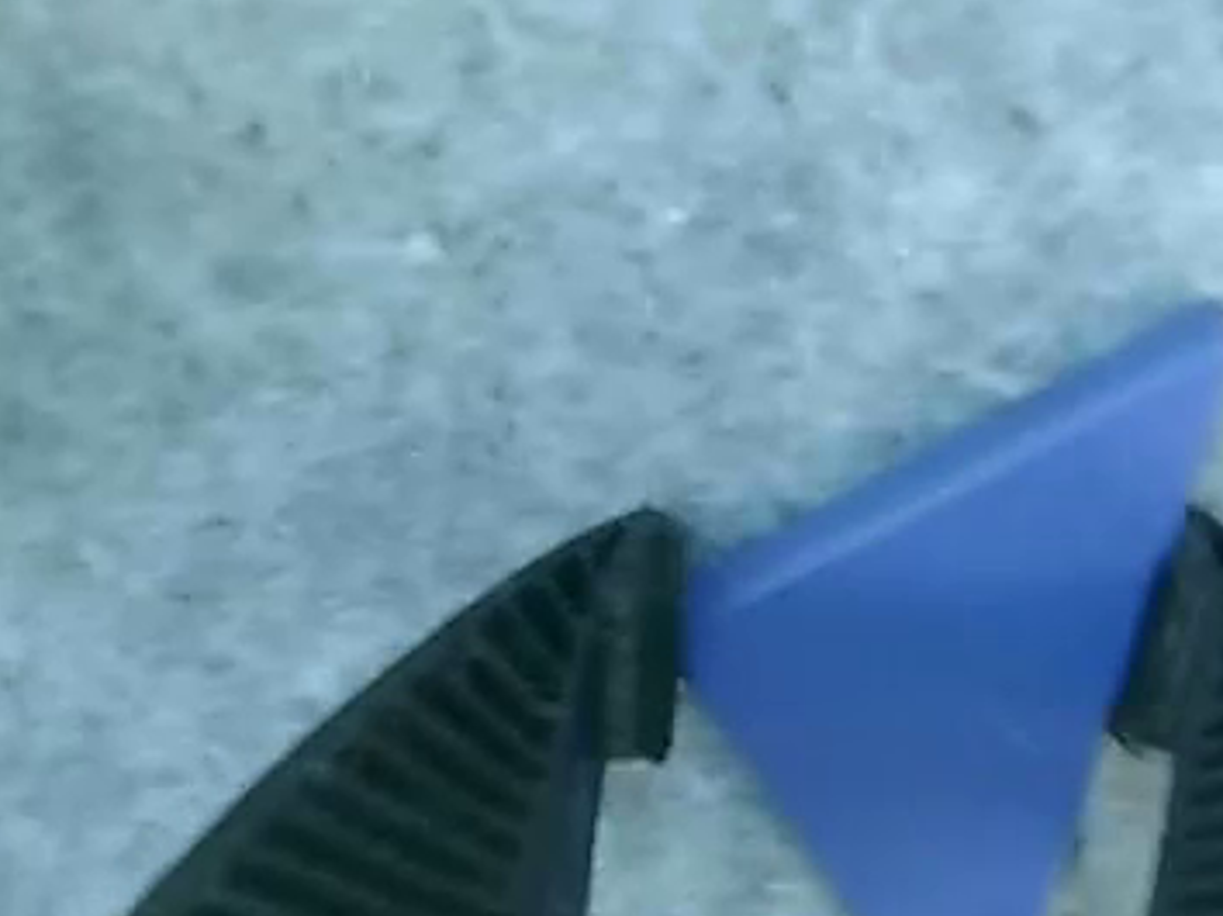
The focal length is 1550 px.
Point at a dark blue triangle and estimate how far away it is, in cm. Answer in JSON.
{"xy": [910, 658], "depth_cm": 11.2}
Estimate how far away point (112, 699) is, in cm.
12.9
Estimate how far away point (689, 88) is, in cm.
10.7
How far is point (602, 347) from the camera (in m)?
0.115
